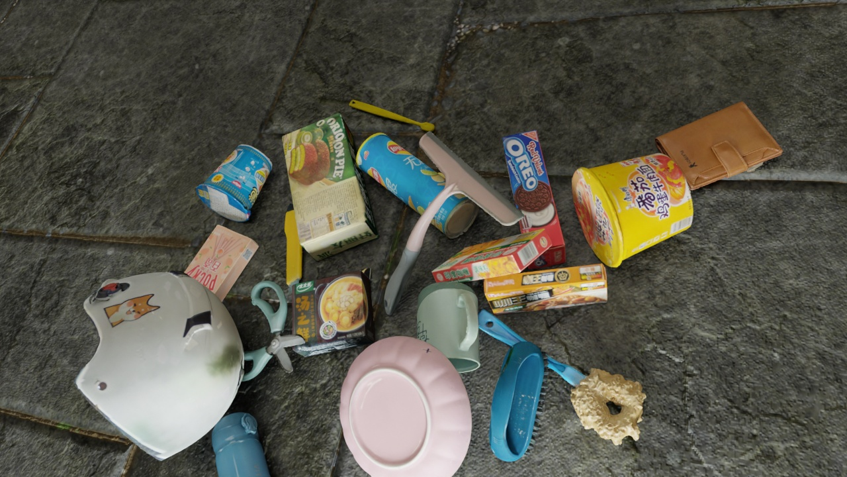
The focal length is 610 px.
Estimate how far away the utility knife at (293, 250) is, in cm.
99.2
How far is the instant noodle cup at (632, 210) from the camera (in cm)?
79.7
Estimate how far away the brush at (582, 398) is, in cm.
77.0
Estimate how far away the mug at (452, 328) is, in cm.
79.4
